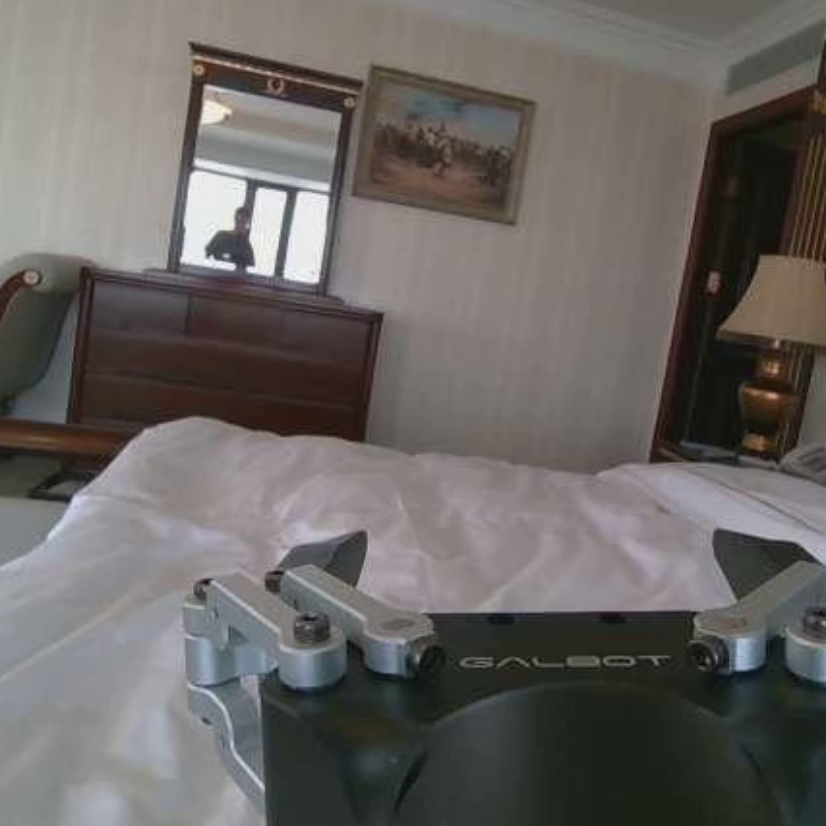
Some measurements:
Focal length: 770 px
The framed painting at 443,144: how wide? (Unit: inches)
30.9 inches
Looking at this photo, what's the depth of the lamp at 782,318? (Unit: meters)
2.600 meters
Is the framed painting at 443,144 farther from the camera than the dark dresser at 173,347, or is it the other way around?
The framed painting
